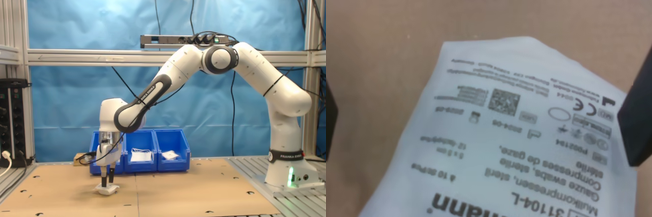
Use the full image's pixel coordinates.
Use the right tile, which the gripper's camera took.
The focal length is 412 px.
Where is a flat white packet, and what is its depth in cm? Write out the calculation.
Position in the image: (509, 194)
Edges: (402, 135), (634, 214)
Size in pixels = √((634 - 402)² + (214 - 135)²) = 245 px
Physical size ≈ 7.0 cm
Distance from the camera = focal length × physical size / size in pixels = 412 × 7.0 / 245 = 11.8 cm
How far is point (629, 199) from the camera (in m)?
0.118
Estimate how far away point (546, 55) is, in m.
0.139
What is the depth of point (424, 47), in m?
0.169
